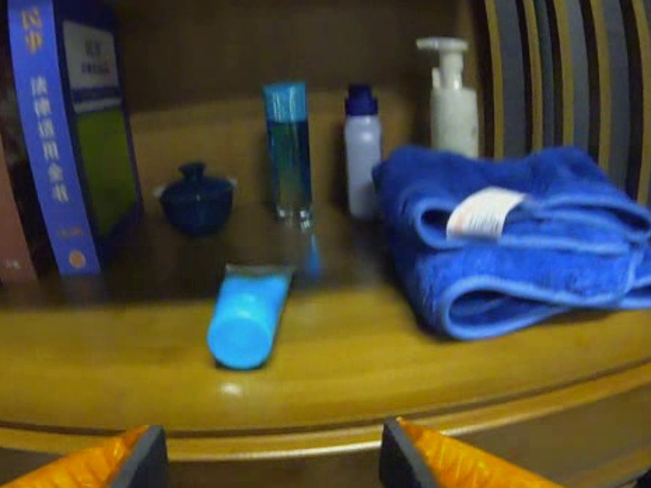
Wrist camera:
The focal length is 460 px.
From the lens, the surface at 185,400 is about 193 millimeters away.
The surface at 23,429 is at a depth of 164 millimeters.
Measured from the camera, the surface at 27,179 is 309 millimeters away.
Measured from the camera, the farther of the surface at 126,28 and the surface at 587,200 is the surface at 126,28.
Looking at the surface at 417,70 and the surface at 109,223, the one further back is the surface at 417,70.
